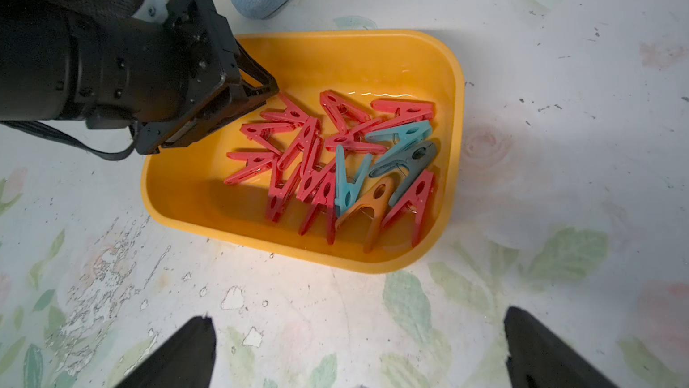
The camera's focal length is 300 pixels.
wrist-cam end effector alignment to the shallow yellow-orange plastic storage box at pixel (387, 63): 3 cm right; 3 cm up
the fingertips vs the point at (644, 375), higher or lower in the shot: higher
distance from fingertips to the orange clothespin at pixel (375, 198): 15 cm
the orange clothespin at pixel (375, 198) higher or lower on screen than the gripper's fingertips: higher
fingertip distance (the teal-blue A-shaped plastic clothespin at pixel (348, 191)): 16 cm
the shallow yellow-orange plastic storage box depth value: 26 cm
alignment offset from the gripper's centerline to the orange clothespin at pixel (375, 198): 2 cm right; 5 cm down
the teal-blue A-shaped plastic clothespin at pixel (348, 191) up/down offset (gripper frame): 5 cm down
